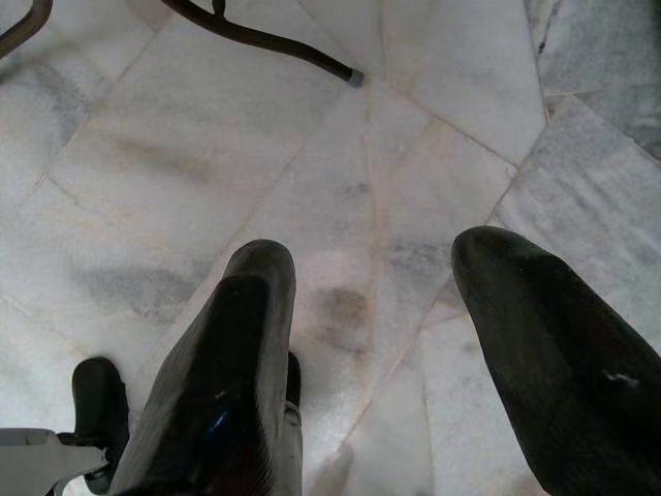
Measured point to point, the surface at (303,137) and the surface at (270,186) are 9.7 centimetres apart.
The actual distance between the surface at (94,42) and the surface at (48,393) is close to 56.9 centimetres.
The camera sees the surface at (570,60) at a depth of 70.9 centimetres.
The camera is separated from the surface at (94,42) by 70.3 centimetres.
